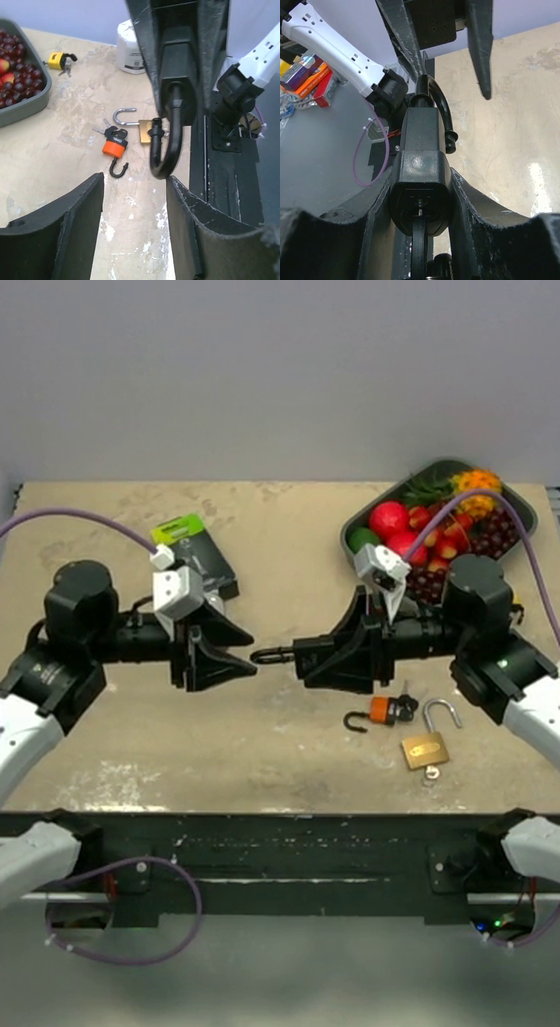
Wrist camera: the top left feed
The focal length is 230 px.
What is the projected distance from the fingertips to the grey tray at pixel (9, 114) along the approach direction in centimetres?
Approx. 27.2 cm.
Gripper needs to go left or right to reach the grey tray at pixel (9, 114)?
Left.
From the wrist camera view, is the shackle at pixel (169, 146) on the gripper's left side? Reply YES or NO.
NO.
